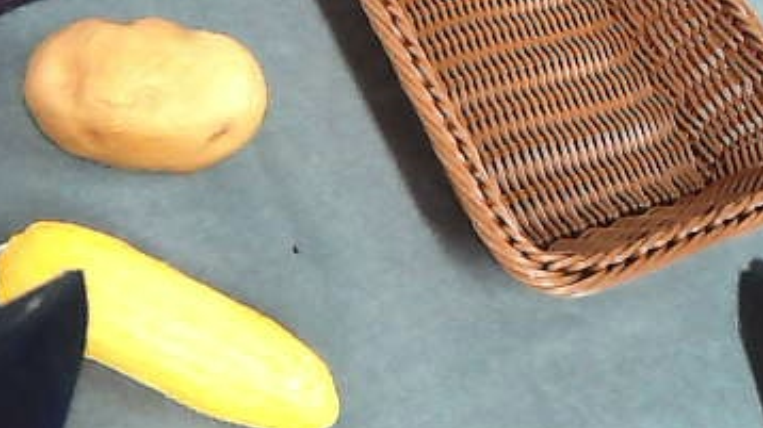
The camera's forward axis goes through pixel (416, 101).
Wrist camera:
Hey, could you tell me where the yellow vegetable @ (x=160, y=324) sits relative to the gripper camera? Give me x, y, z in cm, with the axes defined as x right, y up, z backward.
(-9.0, -7.8, -34.0)
